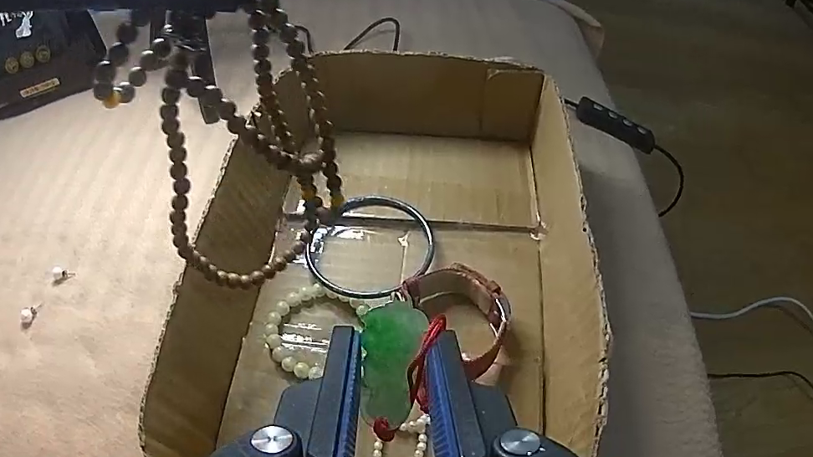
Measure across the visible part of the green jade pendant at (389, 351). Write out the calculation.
Actual size ≈ 3.0 cm
Edge pixels: (374, 419), (400, 302)
Size in the image = √((400 − 374)² + (419 − 302)²) = 120 px
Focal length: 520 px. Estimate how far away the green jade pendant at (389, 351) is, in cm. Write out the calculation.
Distance from the camera = focal length × actual size / size in the image = 520 × 3.0 / 120 = 13.0 cm
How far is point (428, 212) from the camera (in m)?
0.31
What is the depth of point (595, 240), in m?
0.31
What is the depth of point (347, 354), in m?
0.11
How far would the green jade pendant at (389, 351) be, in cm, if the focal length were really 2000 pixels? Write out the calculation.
Distance from the camera = focal length × actual size / size in the image = 2000 × 3.0 / 120 = 50.0 cm
